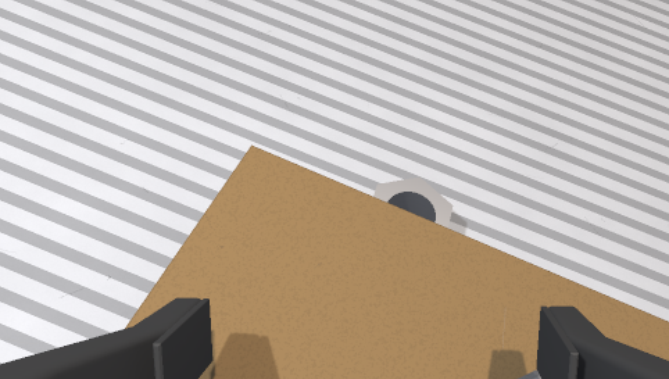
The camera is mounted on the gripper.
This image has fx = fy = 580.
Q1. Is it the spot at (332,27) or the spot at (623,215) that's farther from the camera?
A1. The spot at (332,27).

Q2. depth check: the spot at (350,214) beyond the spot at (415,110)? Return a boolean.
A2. False

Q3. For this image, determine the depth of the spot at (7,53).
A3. 13.3 inches.

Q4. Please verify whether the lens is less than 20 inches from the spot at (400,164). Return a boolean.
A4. True

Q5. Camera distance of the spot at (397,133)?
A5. 12.8 inches.

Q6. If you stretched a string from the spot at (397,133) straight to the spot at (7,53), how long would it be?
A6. 8.3 inches.

